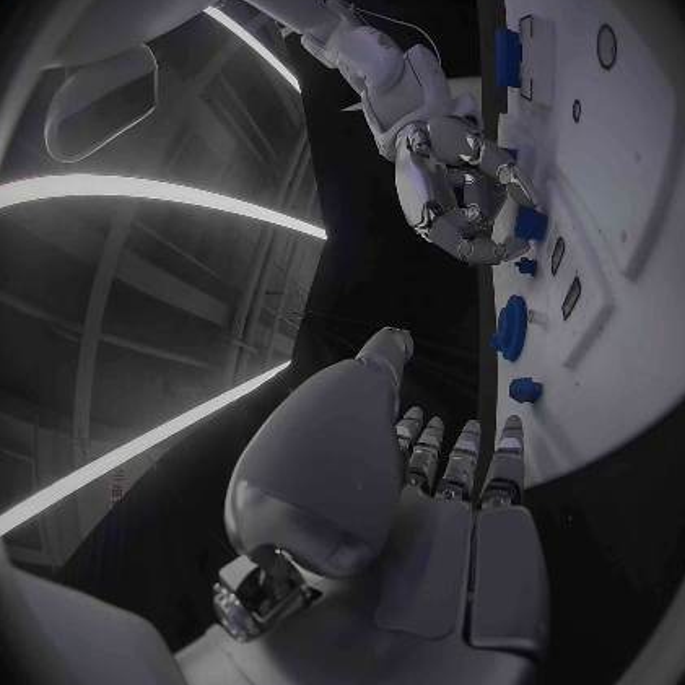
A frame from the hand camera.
Depth to the spot at (204, 155), please. Measure in meters. Answer in JSON. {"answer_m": 1.86}
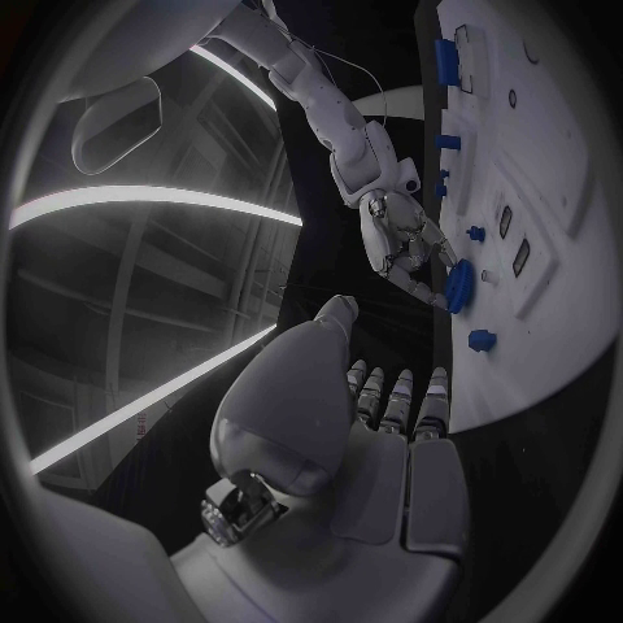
Depth to the spot at (460, 371), please. Measure in meters. Answer in JSON. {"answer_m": 0.15}
